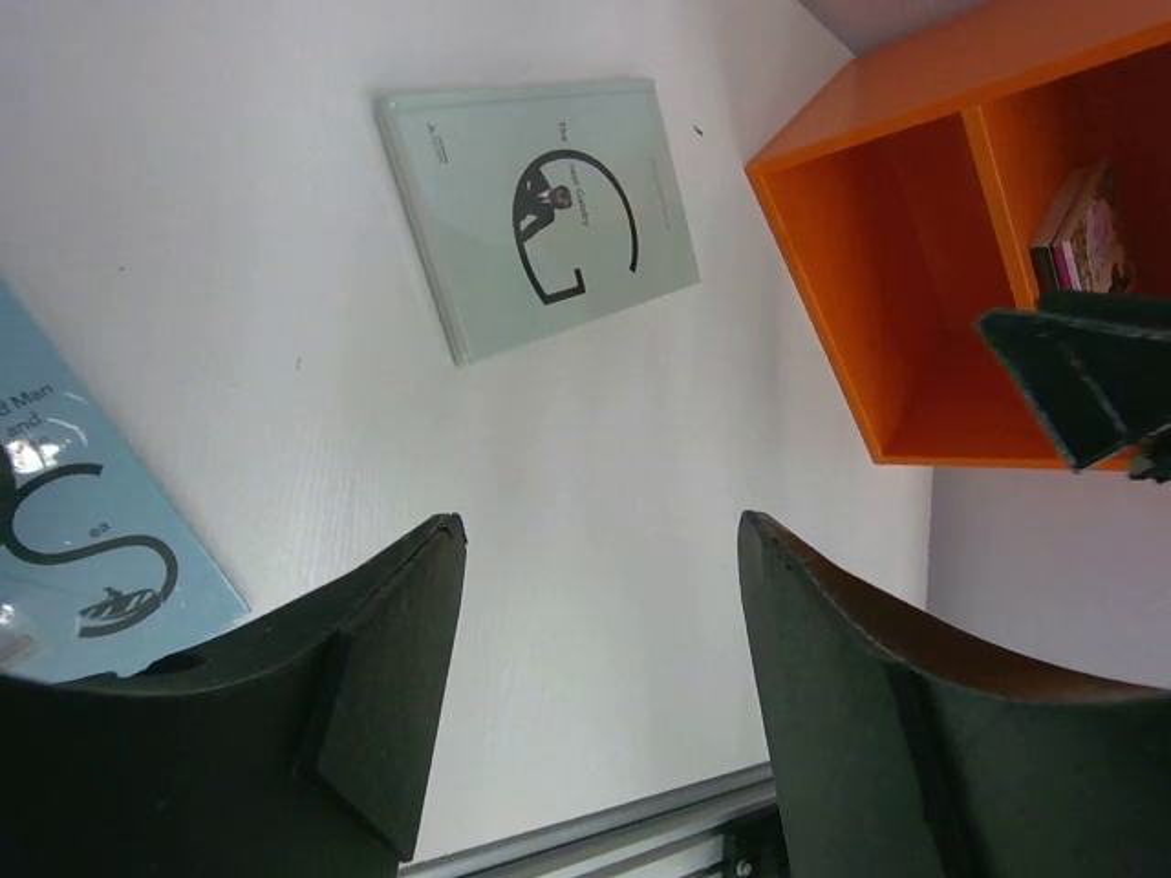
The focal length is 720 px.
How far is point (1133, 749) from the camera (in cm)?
4.3
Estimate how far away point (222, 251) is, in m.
0.340
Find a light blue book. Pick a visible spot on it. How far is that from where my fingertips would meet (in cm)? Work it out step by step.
Where the fingertips would meet: at (599, 532), depth ~ 14.9 cm
Light blue book: at (538, 191), depth ~ 44.3 cm
Forward = object depth - fingertip depth = 44.3 - 14.9 = 29.4 cm
Right of the fingertips ~ -3.6 cm
Down from the fingertips ~ -17.4 cm
Distance = sqrt(forward**2 + right**2 + down**2) = sqrt(29.4**2 + (-3.6)**2 + (-17.4)**2) = 34.4 cm
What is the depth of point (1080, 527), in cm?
76.3
